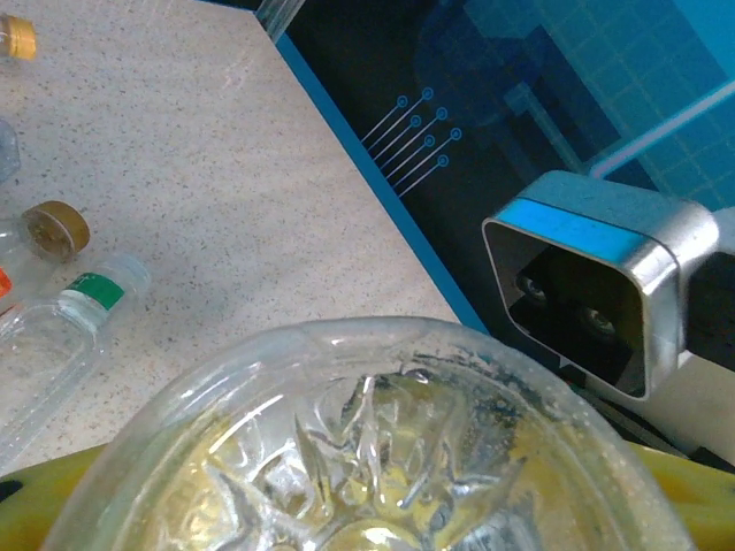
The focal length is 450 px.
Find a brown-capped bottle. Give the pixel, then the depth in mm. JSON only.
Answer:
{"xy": [55, 229], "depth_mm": 304}

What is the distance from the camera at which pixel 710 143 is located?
492 millimetres

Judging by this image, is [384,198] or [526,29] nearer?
[526,29]

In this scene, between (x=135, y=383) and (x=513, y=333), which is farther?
(x=513, y=333)

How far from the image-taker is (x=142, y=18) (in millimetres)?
516

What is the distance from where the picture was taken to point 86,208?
1.199 feet

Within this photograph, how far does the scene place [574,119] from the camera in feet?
1.83

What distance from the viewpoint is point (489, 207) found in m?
0.65

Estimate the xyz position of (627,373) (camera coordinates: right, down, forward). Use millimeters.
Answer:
(57, 21, 98)

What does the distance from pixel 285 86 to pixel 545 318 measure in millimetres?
629

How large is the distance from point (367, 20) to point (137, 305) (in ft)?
1.78

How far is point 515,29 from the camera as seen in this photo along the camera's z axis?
562 mm

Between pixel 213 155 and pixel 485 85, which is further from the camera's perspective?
pixel 485 85

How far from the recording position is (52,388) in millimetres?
292

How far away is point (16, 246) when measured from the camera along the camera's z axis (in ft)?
1.04

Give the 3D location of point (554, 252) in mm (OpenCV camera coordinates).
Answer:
(40, -5, 96)

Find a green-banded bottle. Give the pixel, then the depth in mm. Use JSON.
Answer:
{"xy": [79, 322], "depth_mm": 306}

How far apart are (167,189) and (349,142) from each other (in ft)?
1.13

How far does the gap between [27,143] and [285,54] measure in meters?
0.45
